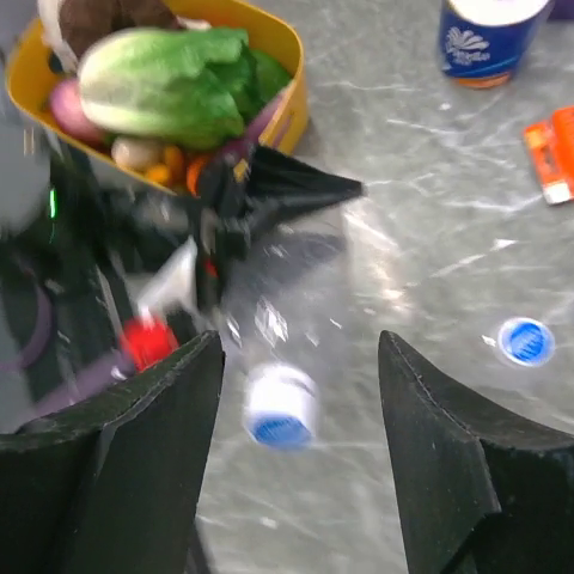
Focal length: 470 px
| the blue bottle cap at (525, 340) depth along approach from the fingertips | 8 cm |
| side shift to align with the blue bottle cap at (525, 340) | Right 13 cm |
